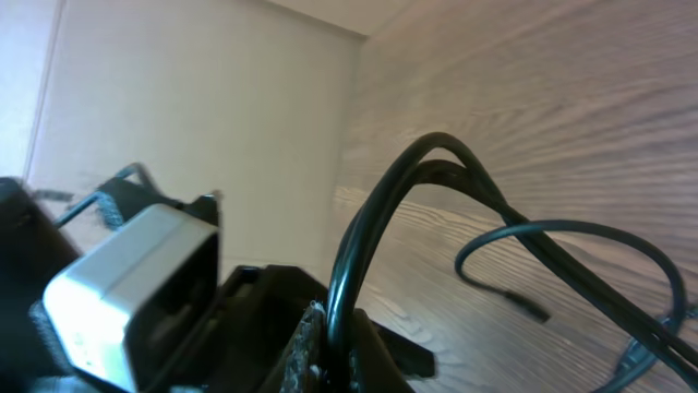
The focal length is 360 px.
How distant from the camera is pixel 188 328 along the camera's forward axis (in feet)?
0.446

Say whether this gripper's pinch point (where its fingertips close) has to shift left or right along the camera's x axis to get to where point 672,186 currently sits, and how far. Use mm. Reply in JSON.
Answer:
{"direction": "right", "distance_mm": 221}

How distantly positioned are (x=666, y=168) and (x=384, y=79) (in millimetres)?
566

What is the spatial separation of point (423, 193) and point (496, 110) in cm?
16.2

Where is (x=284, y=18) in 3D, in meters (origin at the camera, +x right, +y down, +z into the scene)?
(-0.146, -0.419, 0.835)

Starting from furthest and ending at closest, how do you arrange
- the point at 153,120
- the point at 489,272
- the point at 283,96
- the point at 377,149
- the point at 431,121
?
the point at 283,96 → the point at 153,120 → the point at 377,149 → the point at 431,121 → the point at 489,272

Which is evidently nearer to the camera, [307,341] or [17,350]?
[307,341]

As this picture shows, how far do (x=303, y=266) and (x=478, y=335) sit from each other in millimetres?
610

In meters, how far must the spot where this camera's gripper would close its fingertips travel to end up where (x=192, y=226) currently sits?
0.059

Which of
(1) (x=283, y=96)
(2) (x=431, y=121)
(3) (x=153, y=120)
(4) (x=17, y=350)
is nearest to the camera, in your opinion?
(4) (x=17, y=350)

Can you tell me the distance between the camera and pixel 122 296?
94mm

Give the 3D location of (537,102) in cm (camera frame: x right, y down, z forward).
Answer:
(19.3, -9.4, 35.5)

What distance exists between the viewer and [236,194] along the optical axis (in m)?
0.853

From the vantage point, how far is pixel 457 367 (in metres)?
0.400

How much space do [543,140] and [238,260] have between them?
0.733 meters

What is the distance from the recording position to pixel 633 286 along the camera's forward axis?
24.8 centimetres

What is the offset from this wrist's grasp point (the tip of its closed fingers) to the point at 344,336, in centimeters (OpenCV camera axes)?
(0.0, -0.5, -2.0)

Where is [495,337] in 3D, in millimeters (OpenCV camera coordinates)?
(151, 144, 355)

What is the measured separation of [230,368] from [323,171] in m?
0.803

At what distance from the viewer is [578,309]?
28.2cm

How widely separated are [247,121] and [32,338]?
0.744m

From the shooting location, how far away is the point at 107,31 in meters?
0.724

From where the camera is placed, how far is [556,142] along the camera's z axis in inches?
12.86

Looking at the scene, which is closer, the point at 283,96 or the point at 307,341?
the point at 307,341

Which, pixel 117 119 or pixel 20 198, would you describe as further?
pixel 117 119

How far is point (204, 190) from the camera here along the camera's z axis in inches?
32.59

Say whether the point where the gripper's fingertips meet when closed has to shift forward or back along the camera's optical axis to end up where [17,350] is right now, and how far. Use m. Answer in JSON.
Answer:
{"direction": "forward", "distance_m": 0.046}
